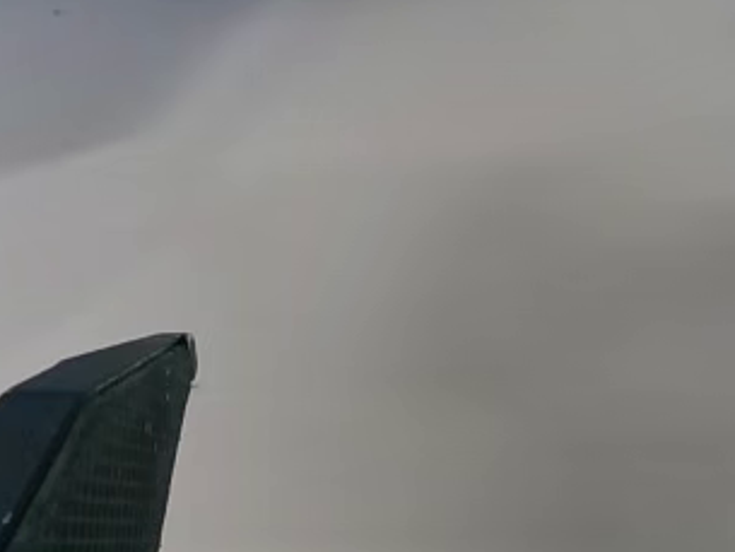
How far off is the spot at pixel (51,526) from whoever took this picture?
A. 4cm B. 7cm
B
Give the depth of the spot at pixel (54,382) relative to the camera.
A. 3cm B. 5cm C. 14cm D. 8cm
D
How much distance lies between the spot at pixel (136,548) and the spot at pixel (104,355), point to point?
2cm
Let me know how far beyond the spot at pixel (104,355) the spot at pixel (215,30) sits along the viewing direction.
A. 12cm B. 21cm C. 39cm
A
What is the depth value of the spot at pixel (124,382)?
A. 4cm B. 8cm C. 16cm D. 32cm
B
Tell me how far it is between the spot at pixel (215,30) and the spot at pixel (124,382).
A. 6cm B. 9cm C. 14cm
C
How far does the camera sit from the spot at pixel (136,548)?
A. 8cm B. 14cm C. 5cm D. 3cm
A
